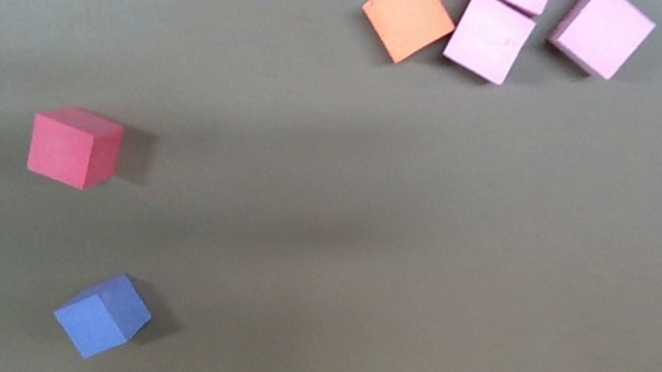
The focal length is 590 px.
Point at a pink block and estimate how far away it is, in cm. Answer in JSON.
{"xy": [600, 33], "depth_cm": 51.6}
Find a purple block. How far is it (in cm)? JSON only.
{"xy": [492, 30], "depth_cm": 52.0}
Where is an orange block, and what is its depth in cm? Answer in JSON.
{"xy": [409, 15], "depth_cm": 51.9}
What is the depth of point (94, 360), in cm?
71.0
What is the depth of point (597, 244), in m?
0.628
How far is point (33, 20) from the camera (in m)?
0.596
